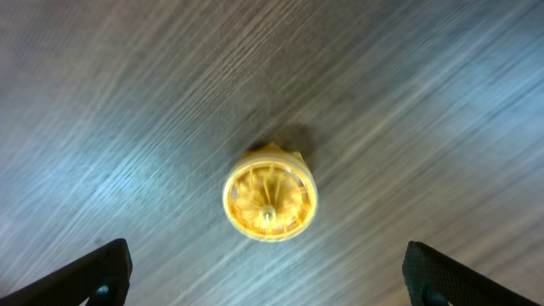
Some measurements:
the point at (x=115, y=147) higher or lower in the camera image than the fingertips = higher
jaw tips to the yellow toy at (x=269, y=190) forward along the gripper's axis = 52 mm
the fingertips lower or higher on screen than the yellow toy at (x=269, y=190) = lower
